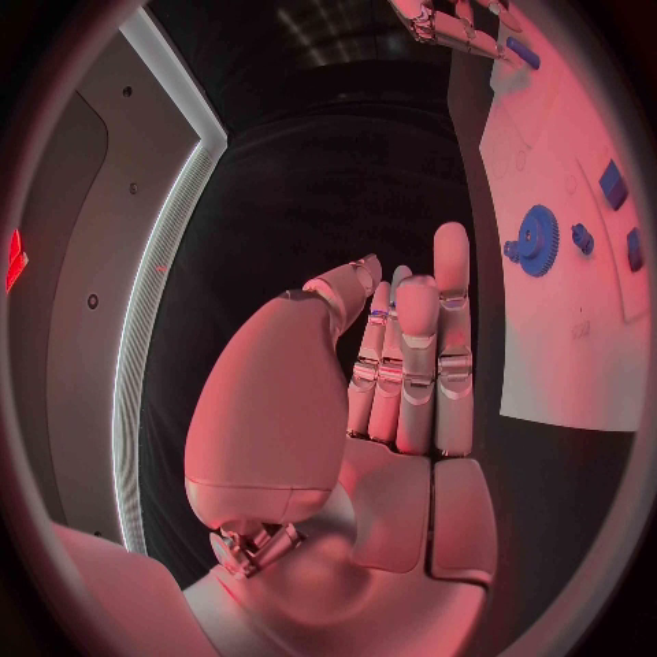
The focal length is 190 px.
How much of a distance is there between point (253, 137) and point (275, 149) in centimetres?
33.4

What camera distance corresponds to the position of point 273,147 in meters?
0.918

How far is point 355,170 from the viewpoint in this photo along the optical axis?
74.2 centimetres

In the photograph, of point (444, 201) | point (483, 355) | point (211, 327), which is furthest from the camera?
point (211, 327)

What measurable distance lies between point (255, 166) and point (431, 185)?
3.267 ft

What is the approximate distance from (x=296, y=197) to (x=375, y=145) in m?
0.451

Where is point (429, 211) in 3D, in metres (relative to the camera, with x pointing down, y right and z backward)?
(-0.379, 0.390, -0.630)

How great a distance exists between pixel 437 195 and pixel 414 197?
0.106 m

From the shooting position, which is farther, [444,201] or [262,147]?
[262,147]

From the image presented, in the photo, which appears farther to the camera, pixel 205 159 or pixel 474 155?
pixel 205 159

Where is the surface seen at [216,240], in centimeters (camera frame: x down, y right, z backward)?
(-41.0, -65.4, -90.2)

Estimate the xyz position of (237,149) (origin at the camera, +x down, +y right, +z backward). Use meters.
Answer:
(-1.066, -0.694, -1.029)

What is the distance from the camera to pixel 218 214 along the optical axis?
942 millimetres

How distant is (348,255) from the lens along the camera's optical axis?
2.263 ft

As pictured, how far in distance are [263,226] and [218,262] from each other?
0.990ft

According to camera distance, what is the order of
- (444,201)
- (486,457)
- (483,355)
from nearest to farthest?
(486,457) < (483,355) < (444,201)

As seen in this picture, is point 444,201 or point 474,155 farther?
point 444,201

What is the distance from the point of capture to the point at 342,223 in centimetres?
71.6

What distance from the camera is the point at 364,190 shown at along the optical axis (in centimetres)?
71.3

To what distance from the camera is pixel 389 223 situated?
2.185 feet

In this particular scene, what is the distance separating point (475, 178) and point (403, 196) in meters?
0.436

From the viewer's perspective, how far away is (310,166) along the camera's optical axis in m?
0.811

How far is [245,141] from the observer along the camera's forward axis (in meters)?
1.019
